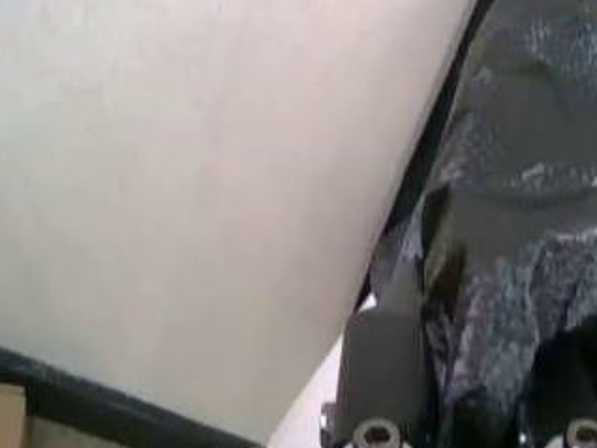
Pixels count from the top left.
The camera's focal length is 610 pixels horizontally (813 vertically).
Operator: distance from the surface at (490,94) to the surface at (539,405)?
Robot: 52 millimetres.
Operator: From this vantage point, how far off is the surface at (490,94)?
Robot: 122 millimetres.
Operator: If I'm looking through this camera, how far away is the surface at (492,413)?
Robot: 92 millimetres.
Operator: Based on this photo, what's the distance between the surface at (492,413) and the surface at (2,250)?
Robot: 444 millimetres.
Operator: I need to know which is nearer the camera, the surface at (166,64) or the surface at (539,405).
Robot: The surface at (539,405).
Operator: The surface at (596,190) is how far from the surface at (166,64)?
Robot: 306 millimetres.
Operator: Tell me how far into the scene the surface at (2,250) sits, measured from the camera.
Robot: 468 millimetres.
